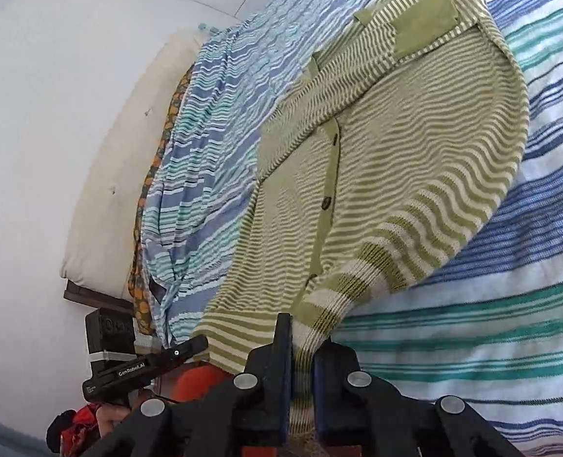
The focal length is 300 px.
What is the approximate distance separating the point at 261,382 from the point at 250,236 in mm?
410

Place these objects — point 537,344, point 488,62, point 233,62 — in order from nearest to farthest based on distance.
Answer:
1. point 537,344
2. point 488,62
3. point 233,62

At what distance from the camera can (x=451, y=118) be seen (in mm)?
194

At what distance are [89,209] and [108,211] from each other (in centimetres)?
10.4

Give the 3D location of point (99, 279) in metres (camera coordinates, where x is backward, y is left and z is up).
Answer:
(-1.132, 0.797, -0.210)

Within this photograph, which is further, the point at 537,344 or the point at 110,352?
the point at 110,352

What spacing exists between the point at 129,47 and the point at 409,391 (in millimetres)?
2234

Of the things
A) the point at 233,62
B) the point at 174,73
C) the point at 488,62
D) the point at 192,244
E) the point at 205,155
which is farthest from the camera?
the point at 174,73

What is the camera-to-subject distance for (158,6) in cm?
180.8

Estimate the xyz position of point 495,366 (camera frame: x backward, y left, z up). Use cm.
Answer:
(-11.2, -10.8, -6.9)

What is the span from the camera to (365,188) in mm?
261

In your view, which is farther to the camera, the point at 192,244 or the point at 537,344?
the point at 192,244

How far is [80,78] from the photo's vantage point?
1.353 meters

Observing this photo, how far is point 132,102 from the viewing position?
4.473ft

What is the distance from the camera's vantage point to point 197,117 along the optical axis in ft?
3.852

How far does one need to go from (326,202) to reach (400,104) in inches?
5.01

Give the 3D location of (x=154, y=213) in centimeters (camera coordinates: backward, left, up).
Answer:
(-103.3, 46.2, 6.0)

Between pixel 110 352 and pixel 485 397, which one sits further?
pixel 110 352

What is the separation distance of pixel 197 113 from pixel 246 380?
4.175ft

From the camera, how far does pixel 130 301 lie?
3.960ft

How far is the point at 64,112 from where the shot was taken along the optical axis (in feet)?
4.141

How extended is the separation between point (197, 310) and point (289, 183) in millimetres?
382

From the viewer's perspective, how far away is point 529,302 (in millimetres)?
110
